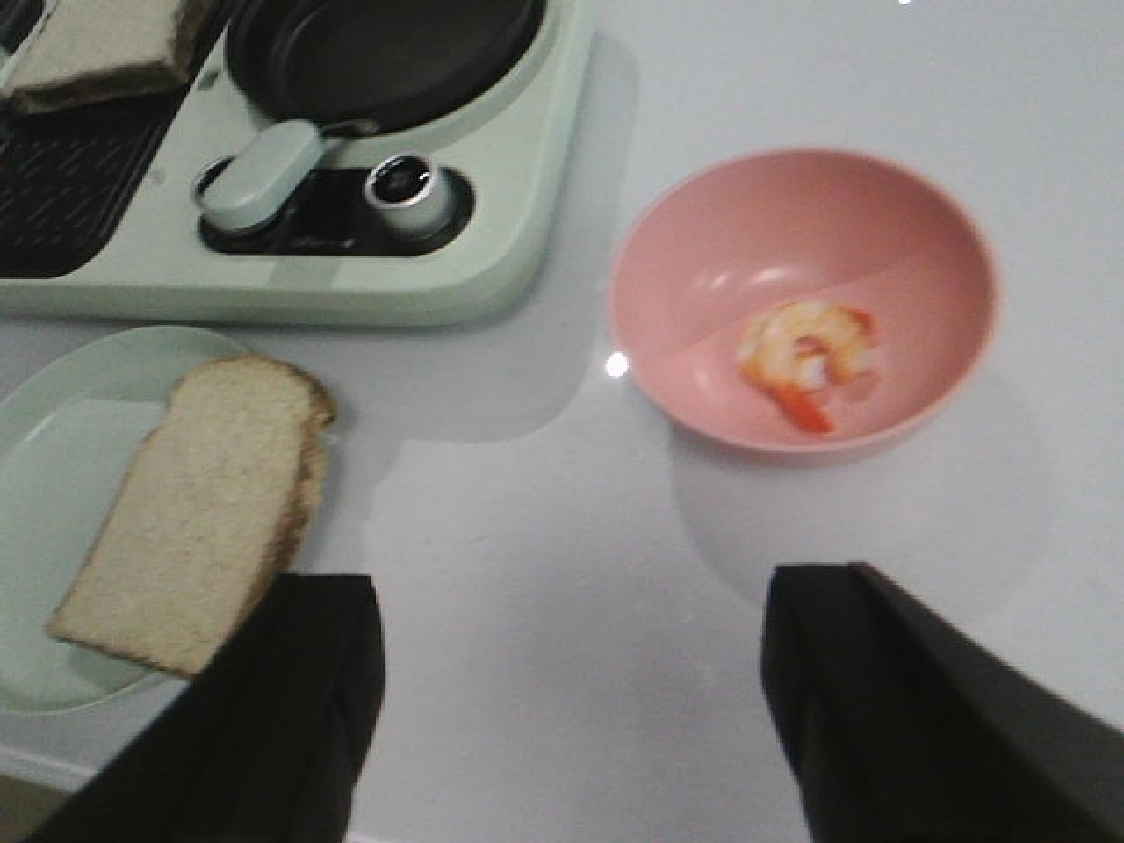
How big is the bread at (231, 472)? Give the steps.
Actual size ≈ 12.9 cm
Edge pixels: (135, 660), (287, 365)
Size in pixels = √((287 - 135)² + (660 - 365)²) = 332 px
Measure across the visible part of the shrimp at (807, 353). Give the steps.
Actual size ≈ 4.7 cm
Edge pixels: (752, 319), (852, 381)
Size in pixels = √((852 - 752)² + (381 - 319)²) = 118 px
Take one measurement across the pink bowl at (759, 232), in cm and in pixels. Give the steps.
Actual size ≈ 13.0 cm
Edge pixels: (613, 275), (992, 331)
Size in pixels = √((992 - 613)² + (331 - 275)²) = 383 px
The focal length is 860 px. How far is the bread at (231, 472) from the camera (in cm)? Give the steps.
Distance = focal length · actual size / size in pixels = 860 · 12.9 / 332 = 33.4 cm
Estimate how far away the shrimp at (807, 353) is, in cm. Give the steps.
Distance = focal length · actual size / size in pixels = 860 · 4.7 / 118 = 34.3 cm
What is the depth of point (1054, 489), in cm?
30.5
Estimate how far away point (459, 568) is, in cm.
34.6
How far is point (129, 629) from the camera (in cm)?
33.3
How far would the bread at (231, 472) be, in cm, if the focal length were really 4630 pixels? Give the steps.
Distance = focal length · actual size / size in pixels = 4630 · 12.9 / 332 = 179.9 cm
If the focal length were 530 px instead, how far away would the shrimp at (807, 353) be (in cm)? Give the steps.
Distance = focal length · actual size / size in pixels = 530 · 4.7 / 118 = 21.1 cm
